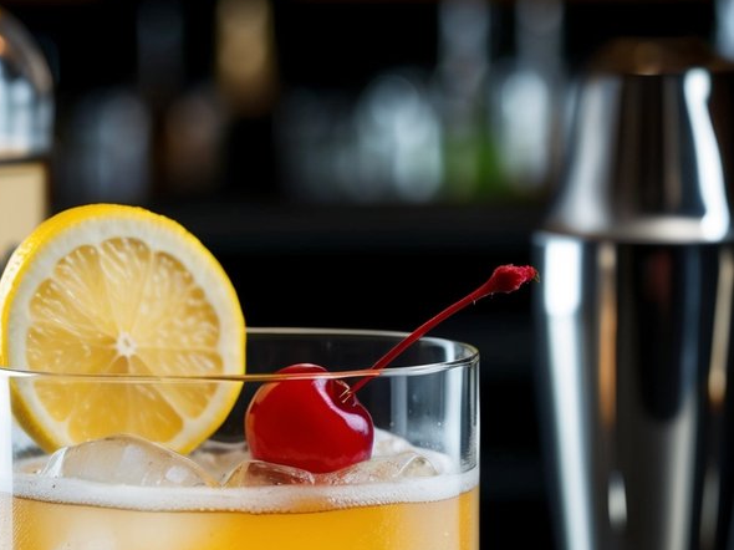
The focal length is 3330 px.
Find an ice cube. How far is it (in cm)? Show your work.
Pixel: (126, 464)
Edge pixels: (49, 458), (214, 479)
Span in pixels = √((214 − 49)² + (479 − 458)²) = 166 px
True span ≈ 2.9 cm
Depth = focal length × true span / span in pixels = 3330 × 2.9 / 166 = 58.2 cm
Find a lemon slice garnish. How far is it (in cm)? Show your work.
Pixel: (116, 329)
Edge pixels: (6, 265), (236, 395)
Span in pixels = √((236 − 6)² + (395 − 265)²) = 264 px
True span ≈ 4.9 cm
Depth = focal length × true span / span in pixels = 3330 × 4.9 / 264 = 61.8 cm
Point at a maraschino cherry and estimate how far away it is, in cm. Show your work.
Pixel: (335, 405)
Edge pixels: (254, 456), (531, 265)
Span in pixels = √((531 − 254)² + (456 − 265)²) = 336 px
True span ≈ 5.8 cm
Depth = focal length × true span / span in pixels = 3330 × 5.8 / 336 = 57.5 cm
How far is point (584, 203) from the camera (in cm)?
71.2
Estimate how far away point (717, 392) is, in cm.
70.7
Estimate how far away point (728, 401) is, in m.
0.710
